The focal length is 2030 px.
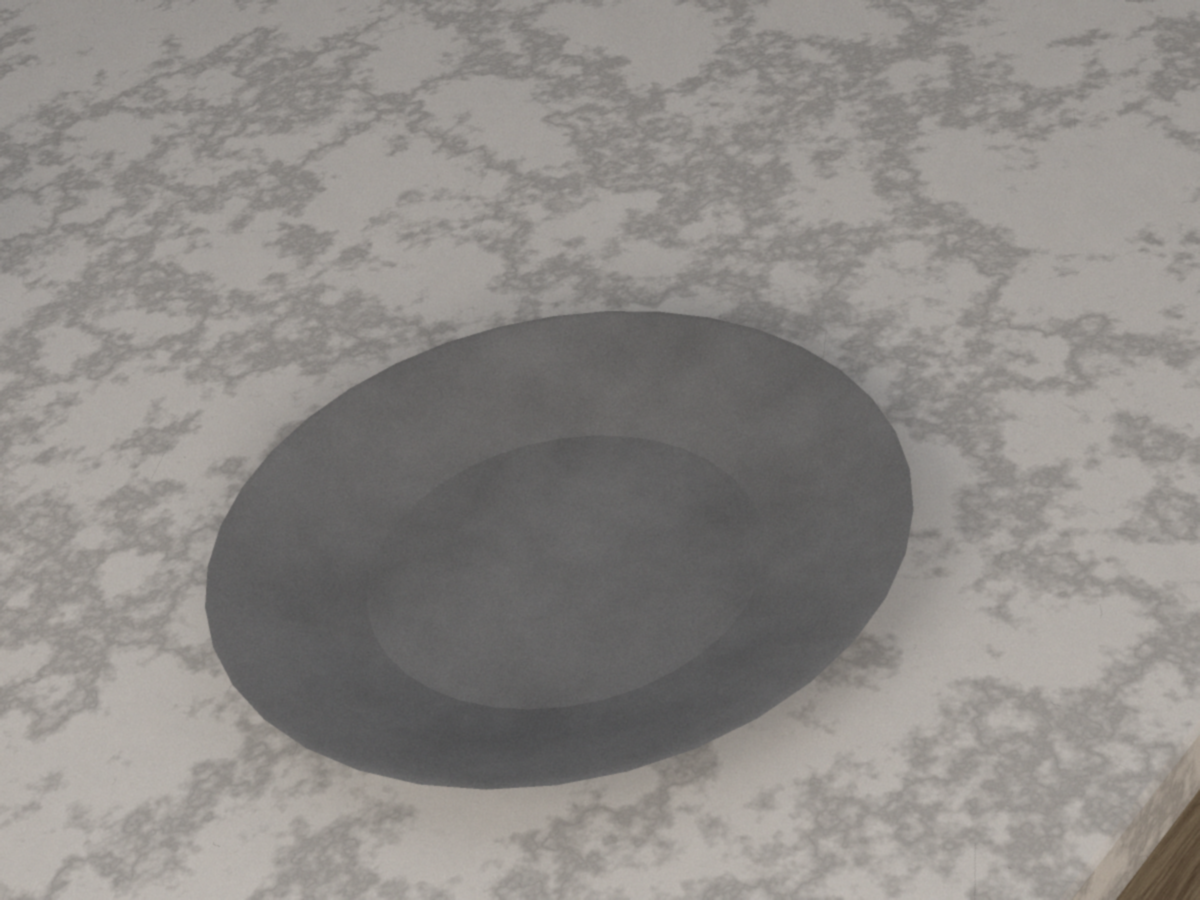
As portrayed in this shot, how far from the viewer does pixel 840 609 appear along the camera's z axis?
650mm

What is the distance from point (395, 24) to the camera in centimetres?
108.0

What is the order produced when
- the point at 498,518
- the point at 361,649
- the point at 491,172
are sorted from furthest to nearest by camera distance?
the point at 491,172 → the point at 498,518 → the point at 361,649

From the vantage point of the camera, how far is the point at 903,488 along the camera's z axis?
684 millimetres

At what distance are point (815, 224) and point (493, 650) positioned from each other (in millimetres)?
275

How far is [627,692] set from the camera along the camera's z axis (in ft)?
2.159

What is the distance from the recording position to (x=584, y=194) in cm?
91.3

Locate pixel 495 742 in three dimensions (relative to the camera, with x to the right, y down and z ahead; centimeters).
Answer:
(-3.3, 9.2, 64.0)

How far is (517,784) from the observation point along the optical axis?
0.607m

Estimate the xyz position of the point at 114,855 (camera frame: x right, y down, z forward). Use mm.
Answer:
(-154, 129, 644)

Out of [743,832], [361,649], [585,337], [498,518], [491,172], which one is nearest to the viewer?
[743,832]

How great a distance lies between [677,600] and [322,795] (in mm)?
136

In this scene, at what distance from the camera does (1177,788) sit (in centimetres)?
61.5

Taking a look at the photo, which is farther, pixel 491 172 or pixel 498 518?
pixel 491 172

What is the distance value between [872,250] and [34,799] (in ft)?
1.308

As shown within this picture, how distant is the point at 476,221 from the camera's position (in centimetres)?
91.0

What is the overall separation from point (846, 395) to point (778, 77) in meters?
0.286

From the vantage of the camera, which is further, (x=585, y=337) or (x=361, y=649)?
(x=585, y=337)

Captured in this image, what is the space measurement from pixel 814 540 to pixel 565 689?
0.101 m

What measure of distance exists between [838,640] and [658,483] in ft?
0.417

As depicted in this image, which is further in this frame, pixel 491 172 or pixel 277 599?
pixel 491 172

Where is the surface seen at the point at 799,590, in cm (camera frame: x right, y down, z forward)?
(6.6, 4.7, 67.4)

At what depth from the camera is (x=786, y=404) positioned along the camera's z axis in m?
0.743
